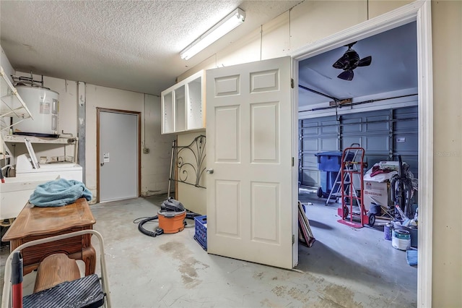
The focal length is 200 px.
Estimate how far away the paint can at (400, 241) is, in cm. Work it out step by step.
Opposite edges: (401, 229), (401, 250)
Actual span ~ 25.4 cm
Span in the image = 250 - 229 = 21 px
Depth = focal length * actual span / span in the image = 200 * 25.4 / 21 = 241.9 cm
